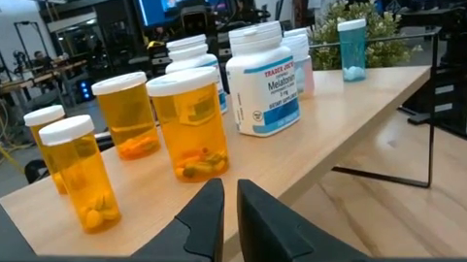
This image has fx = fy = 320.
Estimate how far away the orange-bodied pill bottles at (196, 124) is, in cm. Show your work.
Physical span: about 4.1 cm
Opposite edges: (161, 131), (223, 120)
Span in the image = sqrt((223 - 161)^2 + (131 - 120)^2) = 63 px
Depth = focal length * physical span / span in the image = 320 * 4.1 / 63 = 20.8 cm
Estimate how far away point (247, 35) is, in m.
0.23
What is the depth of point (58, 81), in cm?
549.8
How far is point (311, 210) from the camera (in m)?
0.40
